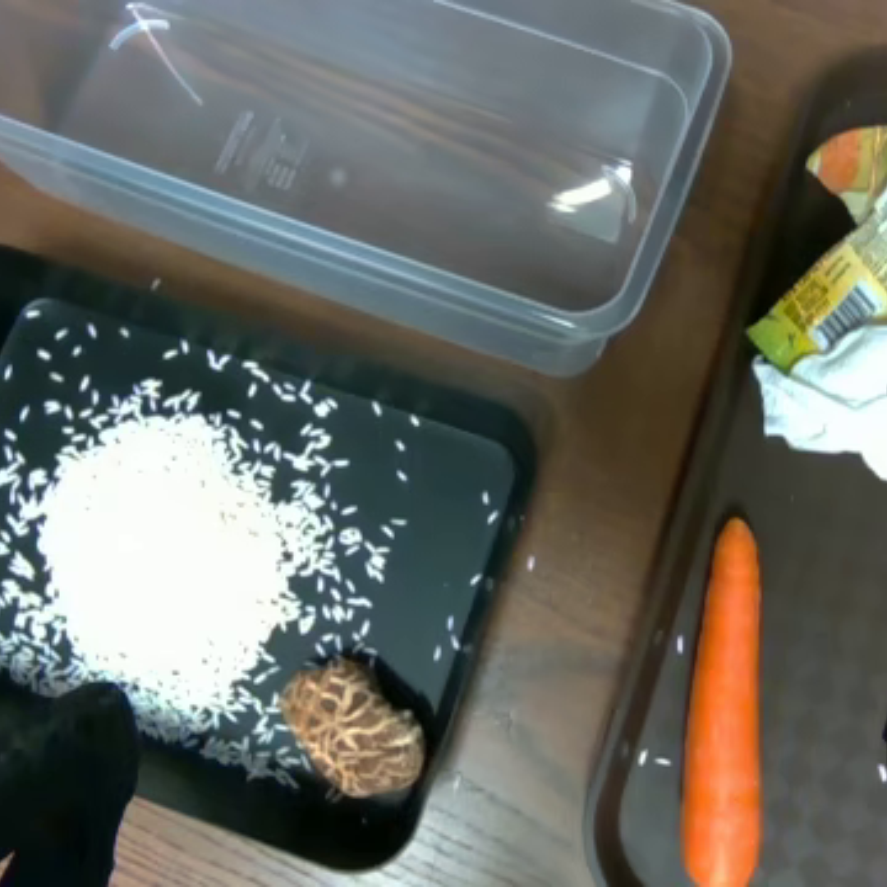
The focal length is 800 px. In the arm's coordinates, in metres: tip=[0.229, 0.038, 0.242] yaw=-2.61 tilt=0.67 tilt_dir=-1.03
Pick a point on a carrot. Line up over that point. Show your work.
Carrot: pixel (723, 816)
Where the gripper would land: (522, 647)
Gap right in the picture ~ 0.075 m
Gap up in the picture ~ -0.059 m
Picture right, in the arm's axes = (cos(yaw), sin(yaw)) = (cos(-2.61), sin(-2.61)) = (-0.862, -0.507)
Picture up, in the arm's axes = (-sin(yaw), cos(yaw)) = (0.507, -0.862)
Move = gap right * picture right + gap up * picture up = 0.075 * (-0.862, -0.507) + (-0.059) * (0.507, -0.862) = (-0.095, 0.013) m
Goal = tip + move = (0.229, 0.038) + (-0.095, 0.013) = (0.134, 0.051) m
Length of the move = sqrt((-0.095)**2 + 0.013**2) = 0.096 m
Lined up to begin with (within 0.02 m)? 0.096 >= 0.02, so no
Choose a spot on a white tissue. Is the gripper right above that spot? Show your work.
White tissue: pixel (870, 402)
Where the gripper would land: (522, 647)
Gap right in the picture ~ 0.142 m
Gap up in the picture ~ 0.099 m
Picture right, in the arm's axes = (cos(yaw), sin(yaw)) = (cos(-2.61), sin(-2.61)) = (-0.862, -0.507)
Picture up, in the arm's axes = (-sin(yaw), cos(yaw)) = (0.507, -0.862)
Move = gap right * picture right + gap up * picture up = 0.142 * (-0.862, -0.507) + 0.099 * (0.507, -0.862) = (-0.072, -0.157) m
Goal = tip + move = (0.229, 0.038) + (-0.072, -0.157) = (0.157, -0.119) m
Length of the move = sqrt((-0.072)**2 + (-0.157)**2) = 0.173 m
Lined up (within 0.02 m)? 0.173 >= 0.02, so no
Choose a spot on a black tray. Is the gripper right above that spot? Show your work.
Black tray: pixel (341, 834)
Where the gripper would land: (522, 647)
Gap right in the picture ~ -0.073 m
Gap up in the picture ~ -0.073 m
Picture right, in the arm's axes = (cos(yaw), sin(yaw)) = (cos(-2.61), sin(-2.61)) = (-0.862, -0.507)
Picture up, in the arm's axes = (-sin(yaw), cos(yaw)) = (0.507, -0.862)
Move = gap right * picture right + gap up * picture up = -0.073 * (-0.862, -0.507) + (-0.073) * (0.507, -0.862) = (0.026, 0.100) m
Goal = tip + move = (0.229, 0.038) + (0.026, 0.100) = (0.255, 0.138) m
Length of the move = sqrt(0.026**2 + 0.100**2) = 0.103 m
Lined up (within 0.02 m)? 0.103 >= 0.02, so no
